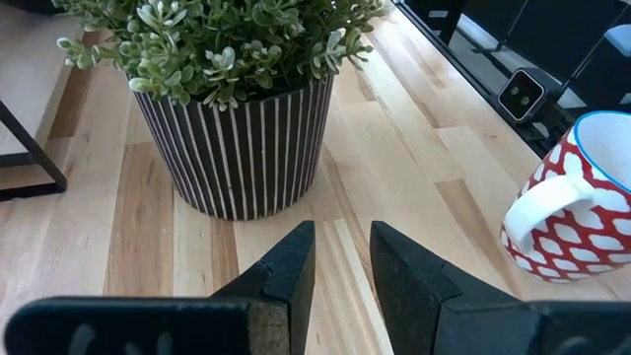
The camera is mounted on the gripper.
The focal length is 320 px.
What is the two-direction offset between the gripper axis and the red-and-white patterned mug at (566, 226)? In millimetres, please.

Right 143 millimetres / down 38 millimetres.

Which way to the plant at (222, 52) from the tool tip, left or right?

Left.

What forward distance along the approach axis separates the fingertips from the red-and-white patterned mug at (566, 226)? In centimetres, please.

Approx. 7.7 centimetres.

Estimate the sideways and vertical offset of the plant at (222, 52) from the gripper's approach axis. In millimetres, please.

Left 52 millimetres / up 60 millimetres.

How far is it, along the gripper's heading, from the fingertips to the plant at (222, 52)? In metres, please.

Approx. 0.053 metres.

